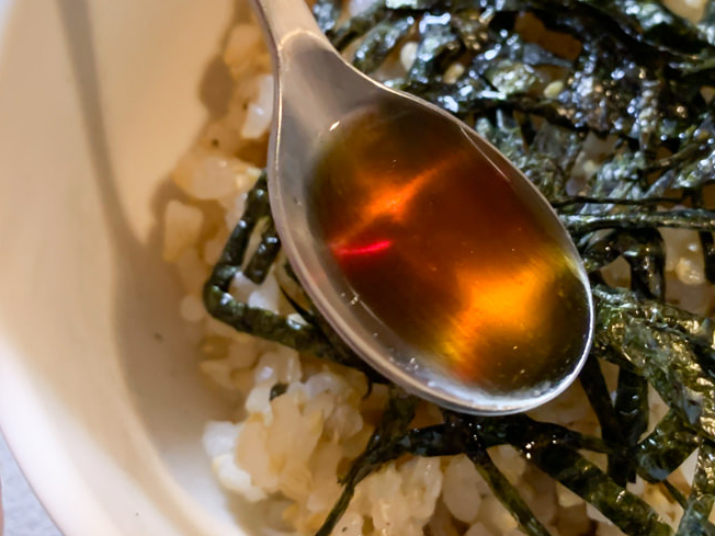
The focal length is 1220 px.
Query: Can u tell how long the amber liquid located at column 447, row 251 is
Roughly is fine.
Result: 3 centimetres
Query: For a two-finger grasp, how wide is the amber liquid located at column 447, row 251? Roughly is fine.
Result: 2 centimetres
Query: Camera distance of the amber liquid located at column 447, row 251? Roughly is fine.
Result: 12 centimetres
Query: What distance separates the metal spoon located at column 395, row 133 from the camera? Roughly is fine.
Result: 13 centimetres
